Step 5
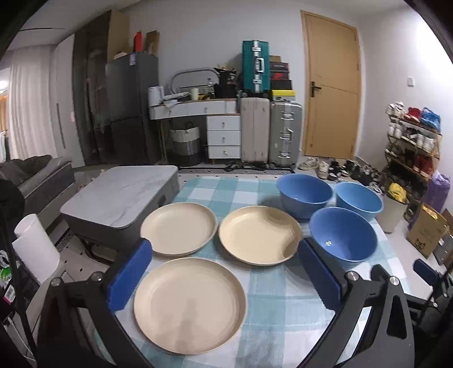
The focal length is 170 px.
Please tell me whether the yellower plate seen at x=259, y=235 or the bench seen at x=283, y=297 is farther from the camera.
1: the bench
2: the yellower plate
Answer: 2
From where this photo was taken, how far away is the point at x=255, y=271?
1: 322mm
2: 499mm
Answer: 1
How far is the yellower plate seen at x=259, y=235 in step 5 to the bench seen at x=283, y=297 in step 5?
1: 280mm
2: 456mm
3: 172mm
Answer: 3
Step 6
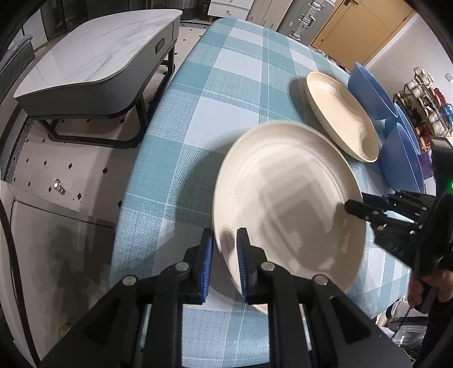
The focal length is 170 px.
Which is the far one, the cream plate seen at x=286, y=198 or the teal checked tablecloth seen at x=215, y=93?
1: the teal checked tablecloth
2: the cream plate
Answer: 1
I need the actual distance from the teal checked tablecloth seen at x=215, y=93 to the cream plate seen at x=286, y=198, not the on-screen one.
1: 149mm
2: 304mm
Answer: 1
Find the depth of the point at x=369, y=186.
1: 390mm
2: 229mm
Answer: 2
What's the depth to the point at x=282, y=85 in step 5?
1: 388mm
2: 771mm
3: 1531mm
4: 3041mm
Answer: 3
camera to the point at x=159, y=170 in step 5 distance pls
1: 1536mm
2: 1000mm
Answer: 2
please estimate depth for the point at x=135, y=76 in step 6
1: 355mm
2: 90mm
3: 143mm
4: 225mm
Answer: 1
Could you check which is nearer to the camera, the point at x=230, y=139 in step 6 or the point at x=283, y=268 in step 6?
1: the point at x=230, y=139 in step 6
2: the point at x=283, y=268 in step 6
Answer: 2
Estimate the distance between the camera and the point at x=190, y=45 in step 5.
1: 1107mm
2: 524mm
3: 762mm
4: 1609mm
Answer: 4
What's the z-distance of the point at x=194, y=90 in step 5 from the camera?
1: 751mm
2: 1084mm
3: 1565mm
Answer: 3
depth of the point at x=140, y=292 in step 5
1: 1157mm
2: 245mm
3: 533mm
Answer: 2
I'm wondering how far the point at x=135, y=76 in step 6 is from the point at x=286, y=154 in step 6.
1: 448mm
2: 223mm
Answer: 1
